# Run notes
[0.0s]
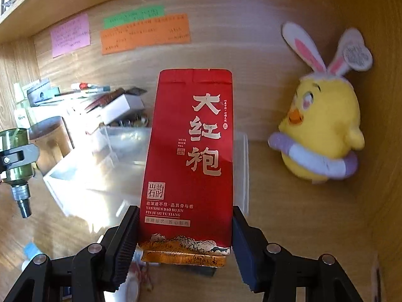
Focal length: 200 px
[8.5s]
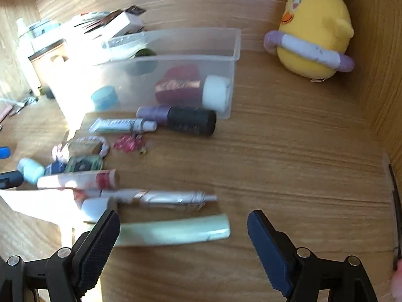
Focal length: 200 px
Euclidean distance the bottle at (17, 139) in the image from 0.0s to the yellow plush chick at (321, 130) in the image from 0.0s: 364 mm
